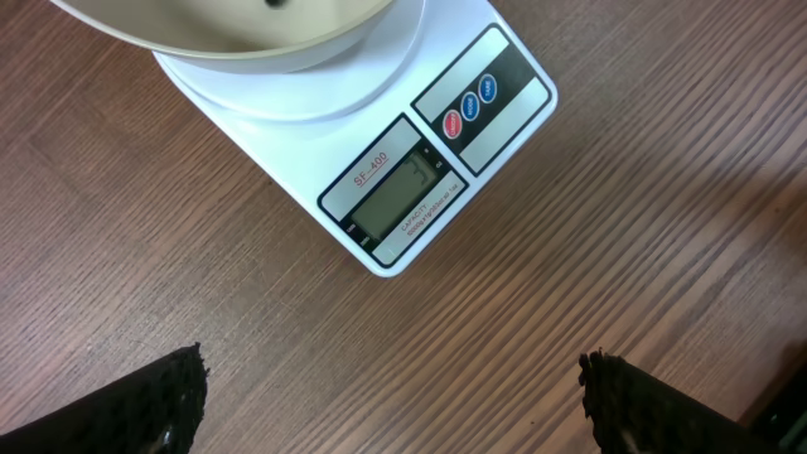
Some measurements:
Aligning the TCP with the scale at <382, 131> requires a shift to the left.
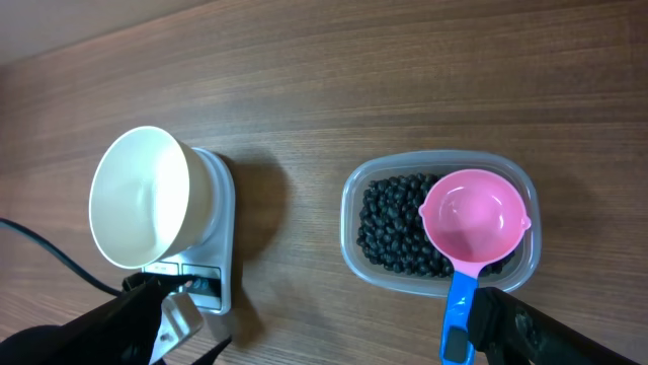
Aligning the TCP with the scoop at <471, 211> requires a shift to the right.
